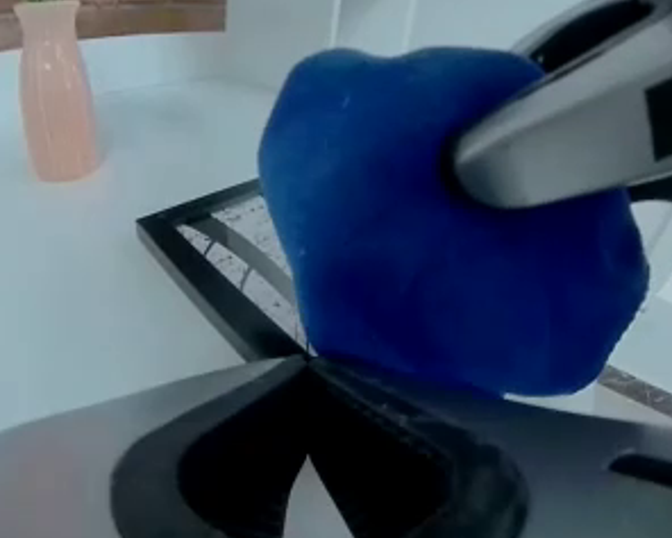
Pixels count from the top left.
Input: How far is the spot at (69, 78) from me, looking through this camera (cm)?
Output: 16.7 cm
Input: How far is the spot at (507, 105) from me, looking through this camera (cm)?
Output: 8.0 cm
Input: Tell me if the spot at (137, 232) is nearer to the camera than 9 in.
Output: yes
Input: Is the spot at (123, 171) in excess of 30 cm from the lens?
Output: no
